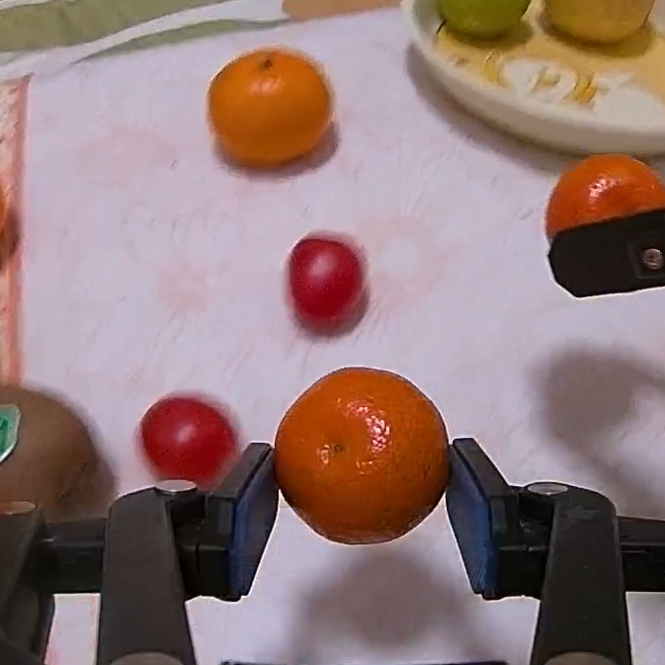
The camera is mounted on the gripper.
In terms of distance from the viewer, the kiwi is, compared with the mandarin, farther.
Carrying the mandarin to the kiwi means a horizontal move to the left in the frame.
